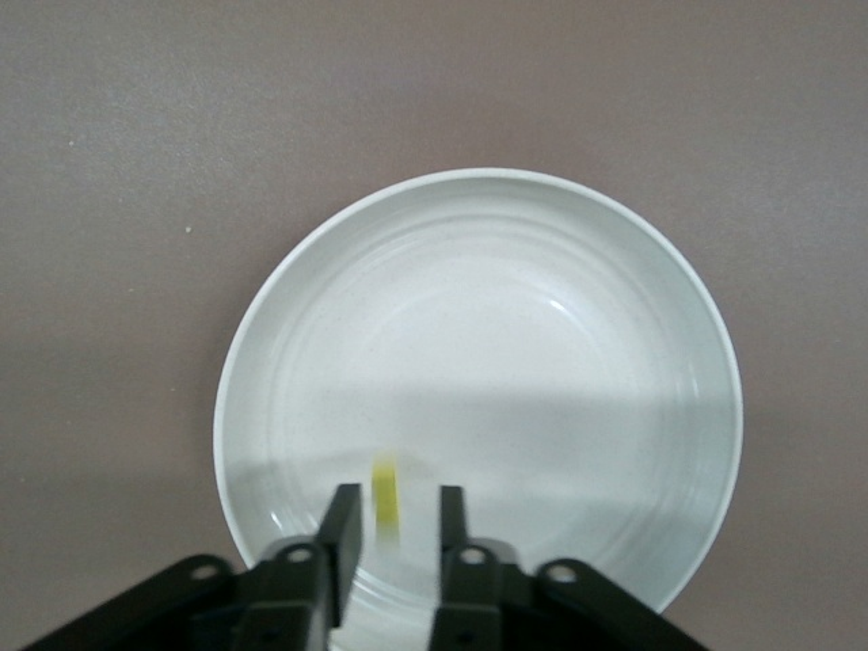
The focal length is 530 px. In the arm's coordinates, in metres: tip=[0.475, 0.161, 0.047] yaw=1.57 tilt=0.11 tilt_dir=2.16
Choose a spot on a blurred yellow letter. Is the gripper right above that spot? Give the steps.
Blurred yellow letter: pixel (389, 492)
Going straight down, the gripper lands at: (399, 468)
Offset right in the image ≈ -0.004 m
Offset up in the image ≈ -0.009 m
Image right, in the arm's axes = (cos(yaw), sin(yaw)) = (cos(1.57), sin(1.57)) = (0.001, 1.000)
Image up, in the arm's axes = (-sin(yaw), cos(yaw)) = (-1.000, 0.001)
Move = offset right · image right + offset up · image up = -0.004 · (0.001, 1.000) + (-0.009) · (-1.000, 0.001) = (0.009, -0.004) m
Target = tip + move = (0.475, 0.161) + (0.009, -0.004) = (0.484, 0.157) m
Distance to move = √(0.009² + (-0.004)²) = 0.010 m
Lined up (within 0.02 m)? 0.010 < 0.02, so yes
